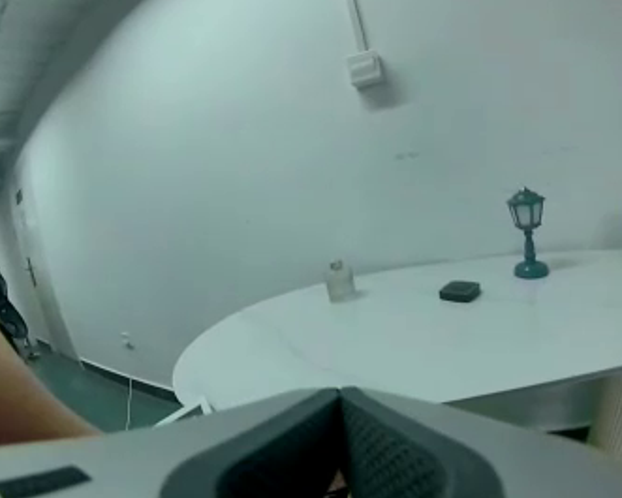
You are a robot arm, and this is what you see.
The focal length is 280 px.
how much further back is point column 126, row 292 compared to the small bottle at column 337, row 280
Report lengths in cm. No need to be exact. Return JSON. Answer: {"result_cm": 90}
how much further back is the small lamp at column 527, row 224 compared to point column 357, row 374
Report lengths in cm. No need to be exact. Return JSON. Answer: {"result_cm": 13}
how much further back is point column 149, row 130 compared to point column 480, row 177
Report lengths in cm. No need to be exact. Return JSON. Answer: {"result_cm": 50}
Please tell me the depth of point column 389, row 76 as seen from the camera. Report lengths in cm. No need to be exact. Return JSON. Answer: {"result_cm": 73}
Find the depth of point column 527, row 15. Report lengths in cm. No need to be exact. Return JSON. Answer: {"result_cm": 51}
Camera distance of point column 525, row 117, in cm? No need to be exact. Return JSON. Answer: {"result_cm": 60}
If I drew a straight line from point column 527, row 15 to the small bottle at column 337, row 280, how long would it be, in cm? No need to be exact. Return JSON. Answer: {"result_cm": 91}
